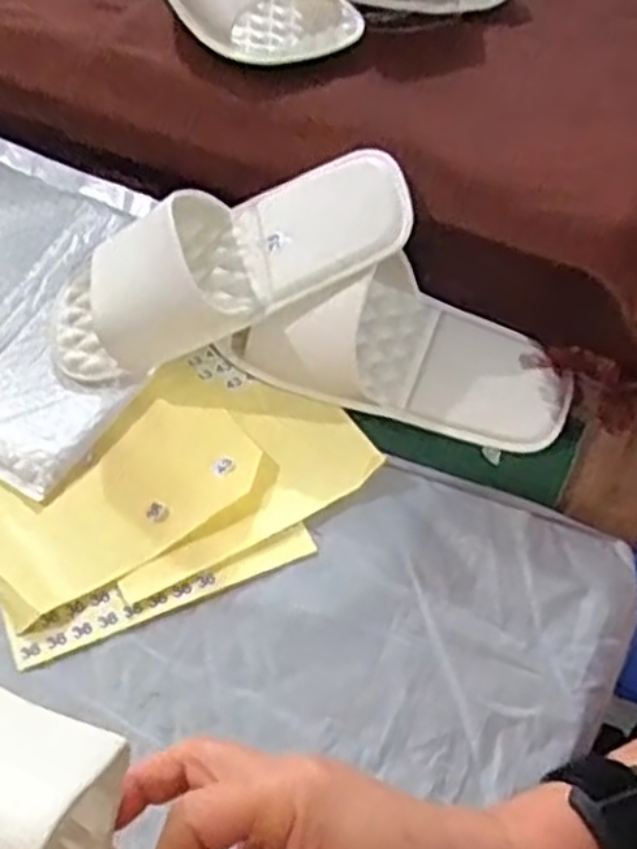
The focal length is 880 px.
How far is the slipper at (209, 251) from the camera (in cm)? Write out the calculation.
Opposite edges: (54, 335), (401, 169)
Physical span across the line of sight ~ 23.2 cm
Span in pixels = sqrt((401 - 54)**2 + (335 - 169)**2) = 385 px
Depth = focal length * physical span / span in pixels = 880 * 23.2 / 385 = 53.0 cm
